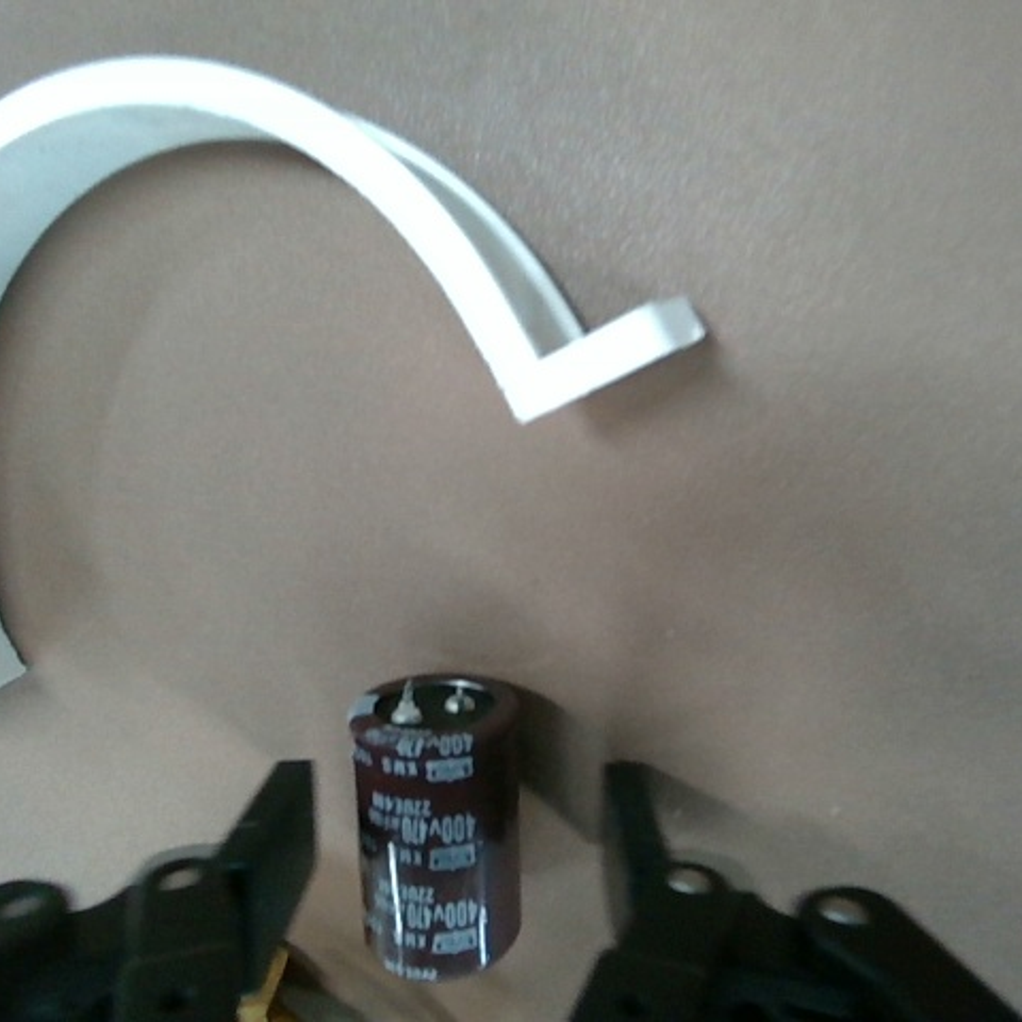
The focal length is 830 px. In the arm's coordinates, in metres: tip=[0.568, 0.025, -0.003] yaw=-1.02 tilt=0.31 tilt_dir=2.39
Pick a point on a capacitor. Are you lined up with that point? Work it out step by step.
Capacitor: pixel (437, 756)
Spot straight below the gripper: (455, 831)
Error right in the image ≈ 0.008 m (as if seen from straight overhead; perspective puts the point's pixel left of the landing spot)
Error up in the image ≈ 0.029 m
Image right, in the arm's axes = (cos(yaw), sin(yaw)) = (cos(-1.02), sin(-1.02)) = (0.523, -0.852)
Image up, in the arm's axes = (-sin(yaw), cos(yaw)) = (0.852, 0.523)
Move = error right * image right + error up * image up = 0.008 * (0.523, -0.852) + 0.029 * (0.852, 0.523) = (0.029, 0.008) m
Goal = tip + move = (0.568, 0.025) + (0.029, 0.008) = (0.597, 0.033) m
Distance to move = sqrt(0.029^2 + 0.008^2) = 0.030 m
Lined up (within 0.02 m)? 0.030 >= 0.02, so no
